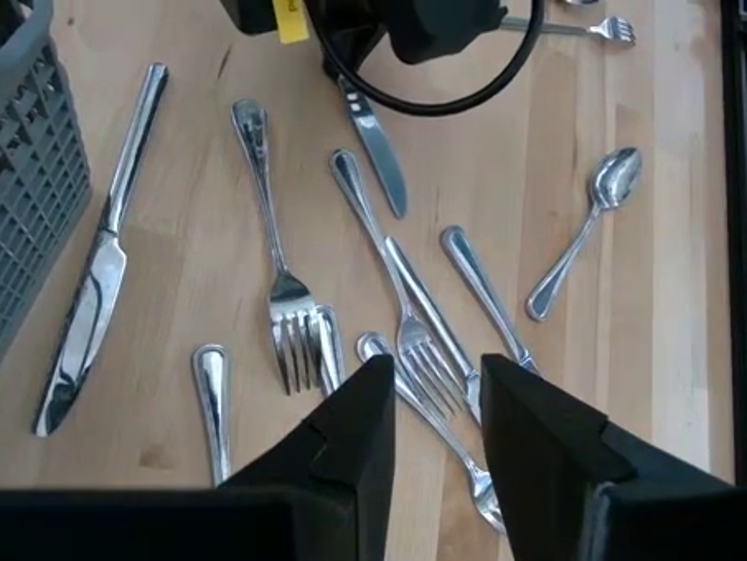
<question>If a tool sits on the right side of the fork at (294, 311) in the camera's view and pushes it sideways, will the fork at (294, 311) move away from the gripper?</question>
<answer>Yes.</answer>
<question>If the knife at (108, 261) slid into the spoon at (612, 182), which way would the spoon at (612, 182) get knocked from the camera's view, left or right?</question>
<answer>Right.</answer>
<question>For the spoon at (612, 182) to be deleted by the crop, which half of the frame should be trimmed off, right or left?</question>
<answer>Right.</answer>
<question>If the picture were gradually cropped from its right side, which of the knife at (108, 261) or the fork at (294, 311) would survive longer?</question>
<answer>The knife.</answer>
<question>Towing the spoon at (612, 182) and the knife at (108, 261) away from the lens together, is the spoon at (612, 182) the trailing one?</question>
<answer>No.</answer>
